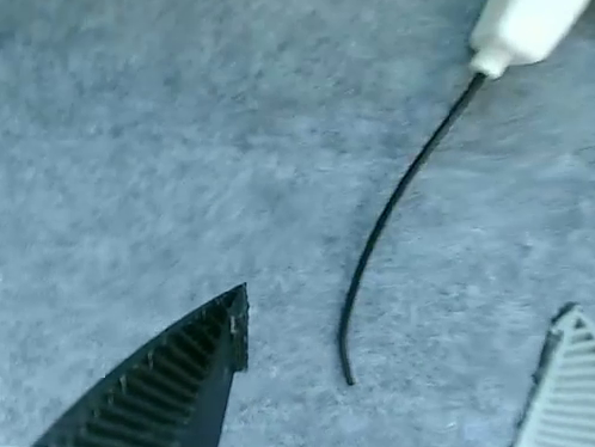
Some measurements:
**Question:** which of the spot at (25, 295) and the spot at (521, 25) does the camera see from farther away
**Answer:** spot at (25, 295)

**Question:** Which is more close to camera, the spot at (232, 423) or the spot at (533, 146)?
**Answer:** spot at (533, 146)

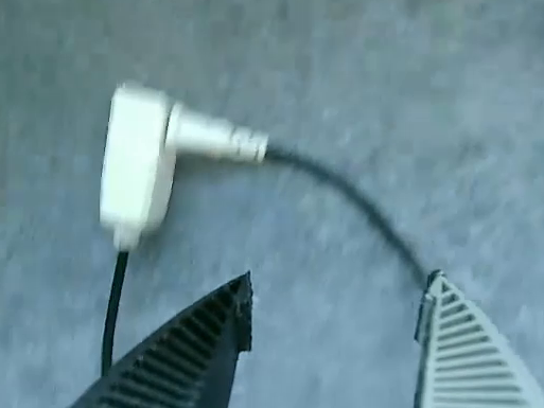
**Question:** which of the spot at (72, 55) and the spot at (495, 51) does the camera see from farther away
**Answer:** spot at (72, 55)

**Question:** Which is more close to camera, the spot at (38, 324) or the spot at (229, 289)?
**Answer:** spot at (229, 289)

